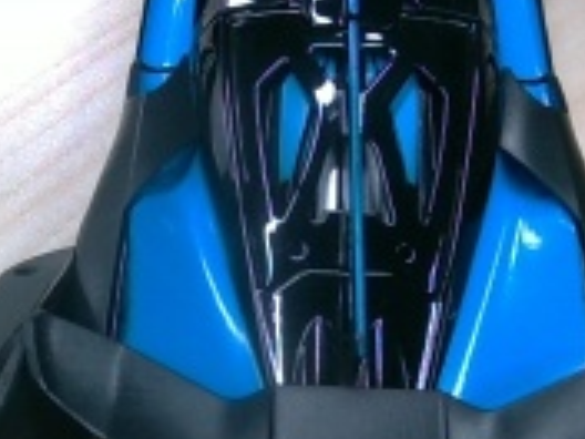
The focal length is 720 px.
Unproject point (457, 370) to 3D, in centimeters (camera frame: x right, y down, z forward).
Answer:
(1.6, 1.5, 7.0)

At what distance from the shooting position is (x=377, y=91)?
76mm

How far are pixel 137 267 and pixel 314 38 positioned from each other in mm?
31

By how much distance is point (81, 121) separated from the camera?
0.13 meters

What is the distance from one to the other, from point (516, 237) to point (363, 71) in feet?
0.08

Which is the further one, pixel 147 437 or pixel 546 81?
pixel 546 81

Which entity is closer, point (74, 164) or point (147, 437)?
point (147, 437)

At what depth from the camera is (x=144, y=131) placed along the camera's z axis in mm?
79

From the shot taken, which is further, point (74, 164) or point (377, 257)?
point (74, 164)

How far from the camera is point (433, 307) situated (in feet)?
0.23

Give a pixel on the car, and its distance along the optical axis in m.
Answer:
(357, 164), 0.074 m

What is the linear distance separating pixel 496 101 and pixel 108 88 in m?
0.08

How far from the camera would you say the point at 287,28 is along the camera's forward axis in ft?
0.26

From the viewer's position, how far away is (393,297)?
0.231 ft

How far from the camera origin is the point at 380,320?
6.9 cm

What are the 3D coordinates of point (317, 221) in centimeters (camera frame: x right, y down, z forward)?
(0.2, 0.0, 7.2)

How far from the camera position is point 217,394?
68 mm
